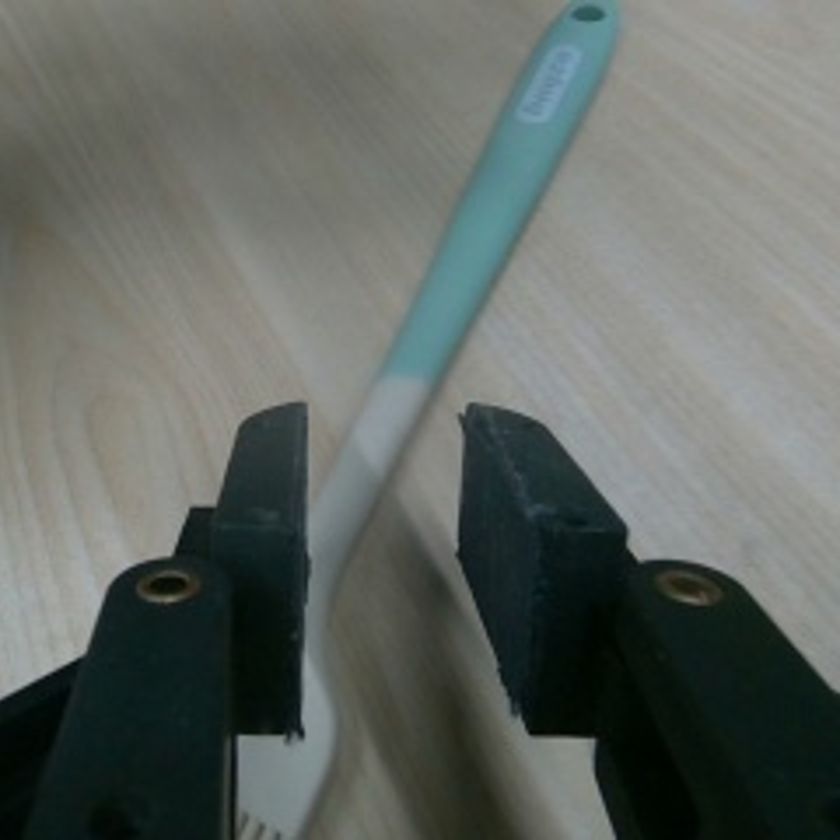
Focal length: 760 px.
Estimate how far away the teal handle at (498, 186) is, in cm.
14.7
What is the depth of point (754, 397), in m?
0.122
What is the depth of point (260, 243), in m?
0.153
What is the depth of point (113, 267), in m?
0.156
